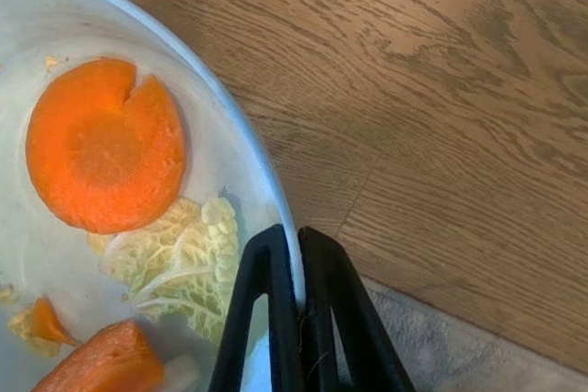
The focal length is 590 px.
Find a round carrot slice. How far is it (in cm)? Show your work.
Location: (105, 144)
Opposite edges: (106, 56), (106, 233)
Apparent size = 233 - 56 = 177 px
Actual size ~ 4.1 cm
Distance from the camera = focal length * actual size / apparent size = 590 * 4.1 / 177 = 13.7 cm
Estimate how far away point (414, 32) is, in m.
0.57
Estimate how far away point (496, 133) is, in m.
0.60
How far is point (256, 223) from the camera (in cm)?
13.4
